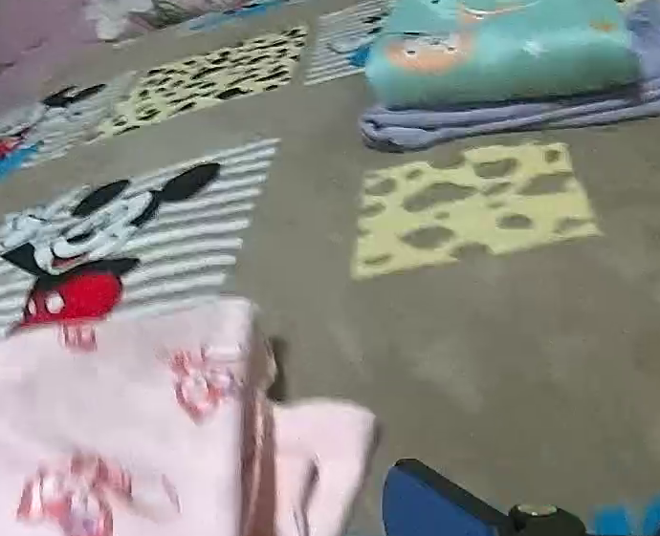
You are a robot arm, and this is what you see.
Depth of the spot at (x=346, y=85) from the viewer?
Answer:
0.674m
The spot at (x=161, y=478) and the spot at (x=346, y=85): distance?
Answer:
0.516m
What distance is the spot at (x=338, y=222) from the camera at?
Answer:
0.456m
What distance separates the spot at (x=526, y=456) from the camera?
Answer:
0.262m
What's the range from the camera to the spot at (x=341, y=170)?
Answer:
0.518m
Is it the spot at (x=165, y=383) or the spot at (x=161, y=478) that's closer to the camera?
Answer:
the spot at (x=161, y=478)
